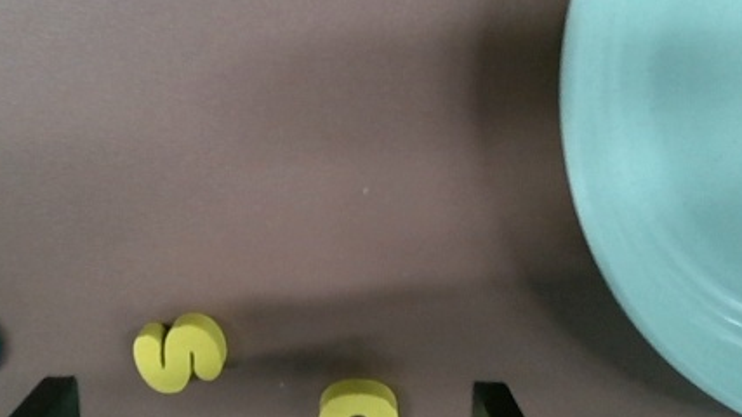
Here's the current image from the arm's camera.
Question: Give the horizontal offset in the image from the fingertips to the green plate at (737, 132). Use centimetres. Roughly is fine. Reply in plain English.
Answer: The sideways correction needed to align the end effector with the green plate at (737, 132) is 12 centimetres right.

